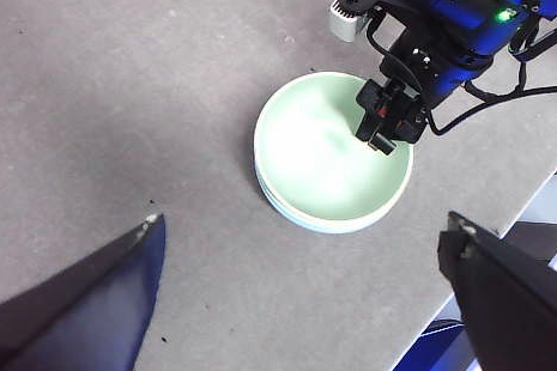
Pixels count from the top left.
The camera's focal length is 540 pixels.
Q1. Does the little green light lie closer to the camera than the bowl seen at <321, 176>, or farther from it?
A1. closer

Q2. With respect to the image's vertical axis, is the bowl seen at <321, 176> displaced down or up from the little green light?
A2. down

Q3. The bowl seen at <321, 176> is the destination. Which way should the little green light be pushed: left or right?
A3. left

